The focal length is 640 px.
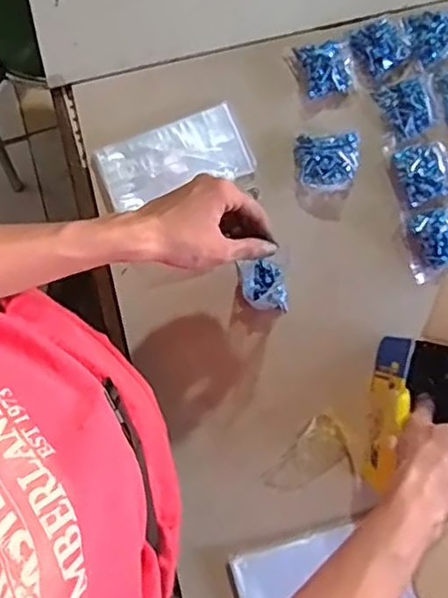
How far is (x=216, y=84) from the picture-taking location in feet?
2.23

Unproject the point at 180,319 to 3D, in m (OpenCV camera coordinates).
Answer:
(-0.046, 0.017, 0.681)

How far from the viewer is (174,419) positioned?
676 mm

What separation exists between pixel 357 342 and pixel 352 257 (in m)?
0.09

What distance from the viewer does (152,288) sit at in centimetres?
67.5

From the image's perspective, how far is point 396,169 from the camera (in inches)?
26.97

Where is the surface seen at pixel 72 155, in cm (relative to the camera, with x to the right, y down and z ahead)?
(-16.7, -15.9, 68.4)

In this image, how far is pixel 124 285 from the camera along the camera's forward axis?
2.201 ft

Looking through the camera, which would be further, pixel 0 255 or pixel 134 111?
pixel 134 111

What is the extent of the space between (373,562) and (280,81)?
0.46 m

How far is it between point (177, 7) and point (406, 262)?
378 mm

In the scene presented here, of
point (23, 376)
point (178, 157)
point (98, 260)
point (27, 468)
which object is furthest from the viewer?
point (178, 157)

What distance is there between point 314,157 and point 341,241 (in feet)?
0.31

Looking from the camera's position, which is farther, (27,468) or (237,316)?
(237,316)

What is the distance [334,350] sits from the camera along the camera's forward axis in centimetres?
69.0

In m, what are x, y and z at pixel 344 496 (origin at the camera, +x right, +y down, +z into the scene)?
(0.118, 0.187, 0.677)

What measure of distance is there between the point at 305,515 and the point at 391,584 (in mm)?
219

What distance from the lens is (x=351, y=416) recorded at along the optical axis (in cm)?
66.9

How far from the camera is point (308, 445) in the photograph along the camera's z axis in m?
0.67

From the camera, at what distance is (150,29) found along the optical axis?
26.78 inches

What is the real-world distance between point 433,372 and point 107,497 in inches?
14.91

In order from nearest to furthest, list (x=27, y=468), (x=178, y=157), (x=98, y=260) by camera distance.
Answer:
(x=27, y=468) → (x=98, y=260) → (x=178, y=157)
